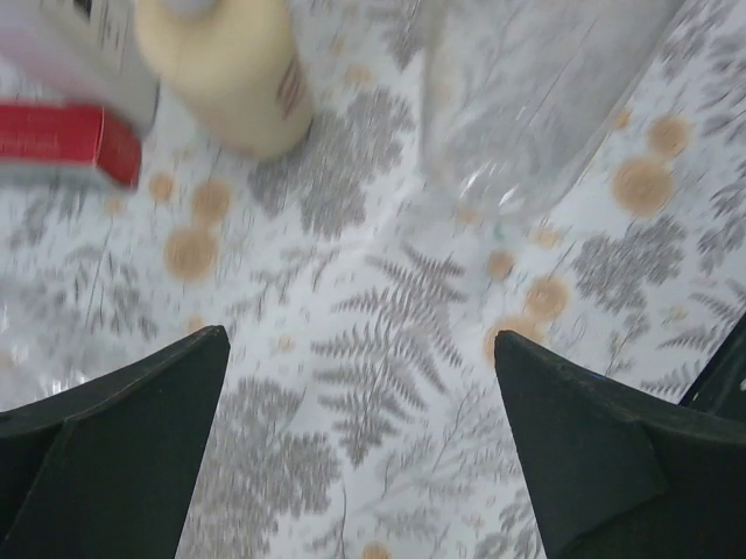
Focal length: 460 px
Q1. How far is the floral cloth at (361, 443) from the end effector fingertips? No need to be exact. Use a full sentence.
A1. The distance from the fingertips to the floral cloth is 191mm.

Q2. To grab the beige pump bottle, do I steer left or right? Use a full sentence.
A2. Relative to the end effector, the beige pump bottle falls on the left.

